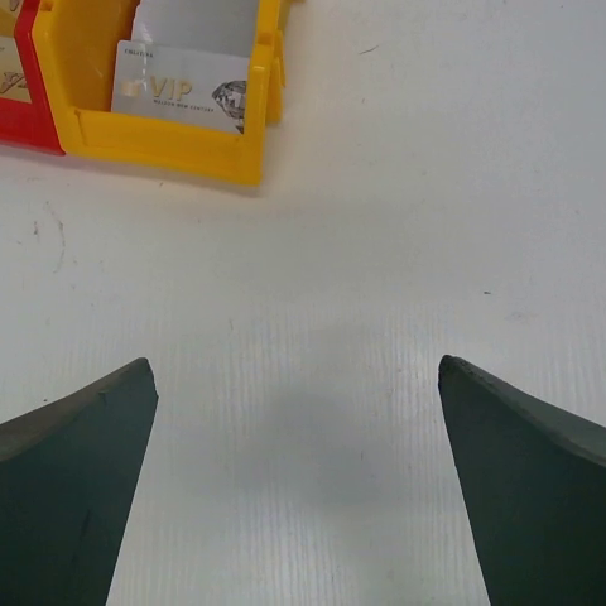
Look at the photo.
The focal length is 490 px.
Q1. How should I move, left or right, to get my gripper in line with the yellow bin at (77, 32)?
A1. Left, no doubt.

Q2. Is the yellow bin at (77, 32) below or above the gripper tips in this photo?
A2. The yellow bin at (77, 32) appears above the gripper tips in the photo.

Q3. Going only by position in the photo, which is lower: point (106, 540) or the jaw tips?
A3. Point (106, 540) is lower in the photo.

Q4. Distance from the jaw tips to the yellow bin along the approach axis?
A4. Looks like 20.4cm.

